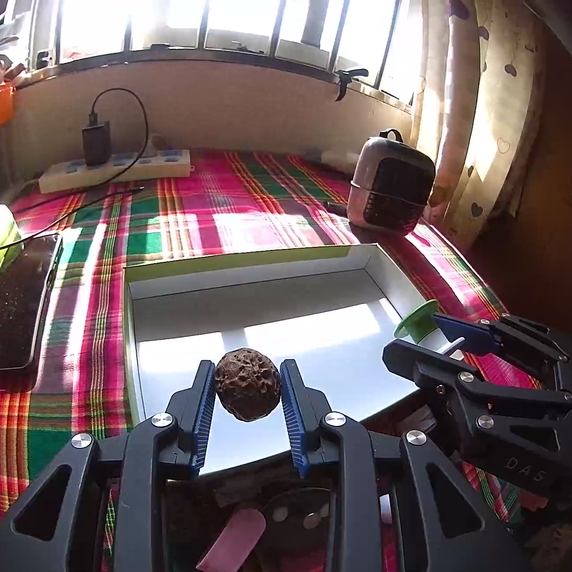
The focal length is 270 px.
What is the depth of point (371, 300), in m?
0.246
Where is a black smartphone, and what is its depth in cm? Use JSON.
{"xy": [13, 308], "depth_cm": 16.7}
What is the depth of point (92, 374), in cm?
16.0
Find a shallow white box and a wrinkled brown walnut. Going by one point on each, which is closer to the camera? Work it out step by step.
Shallow white box: pixel (247, 290), depth ≈ 23.1 cm
Wrinkled brown walnut: pixel (246, 391), depth ≈ 10.0 cm
Depths: 10.0 < 23.1
Closer: wrinkled brown walnut
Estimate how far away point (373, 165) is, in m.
0.277
